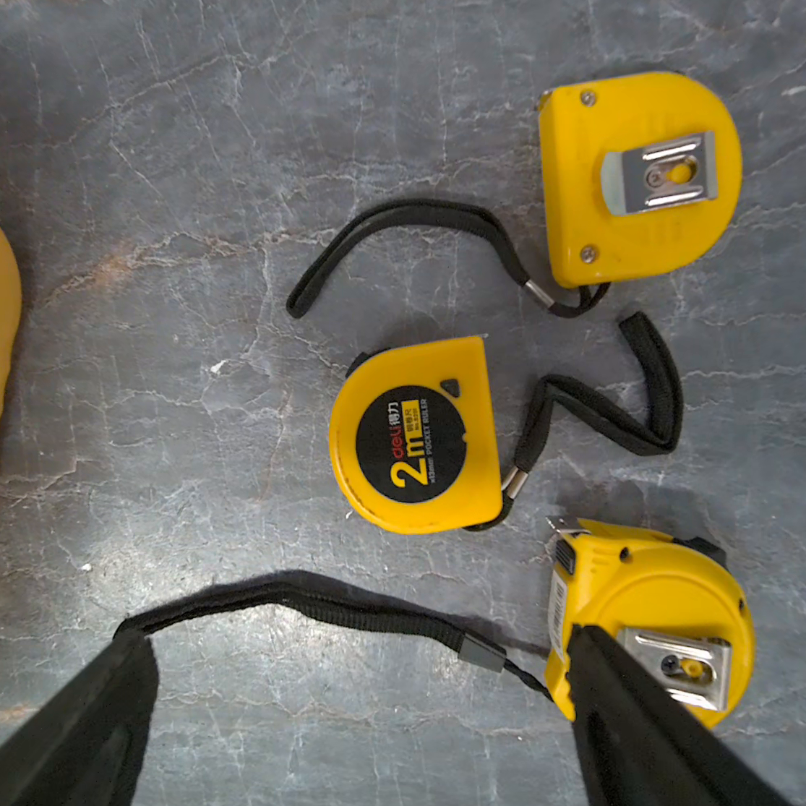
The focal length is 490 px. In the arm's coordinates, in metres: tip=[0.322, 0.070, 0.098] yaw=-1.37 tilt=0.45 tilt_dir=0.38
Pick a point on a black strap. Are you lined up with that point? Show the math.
Black strap: at (402, 213)
Where the gripper would land: (379, 533)
Gap right in the image ≈ 0.007 m
Gap up in the image ≈ 0.111 m
Image right, in the arm's axes = (cos(yaw), sin(yaw)) = (cos(-1.37), sin(-1.37)) = (0.199, -0.980)
Image up, in the arm's axes = (-sin(yaw), cos(yaw)) = (0.980, 0.199)
Move = gap right × image right + gap up × image up = 0.007 × (0.199, -0.980) + 0.111 × (0.980, 0.199) = (0.110, 0.015) m
Target = tip + move = (0.322, 0.070) + (0.110, 0.015) = (0.432, 0.085) m
Distance to move = √(0.110² + 0.015²) = 0.111 m
Lined up (within 0.02 m)? 0.111 ≥ 0.02, so no
